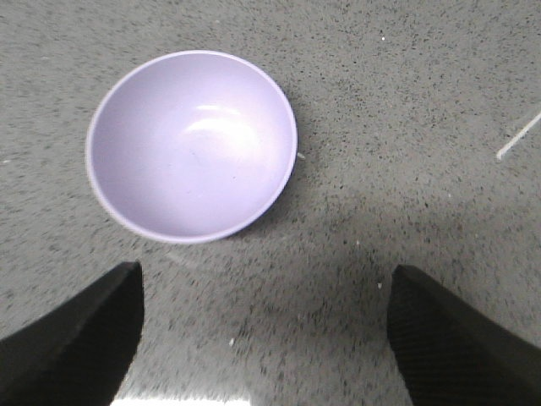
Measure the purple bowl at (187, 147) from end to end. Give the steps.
True size ≈ 13.5 cm
Edges: (86, 147), (296, 147)
Apparent size = 296 − 86 = 210 px
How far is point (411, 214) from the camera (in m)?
0.309
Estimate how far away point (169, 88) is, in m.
0.306
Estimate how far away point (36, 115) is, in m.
0.344
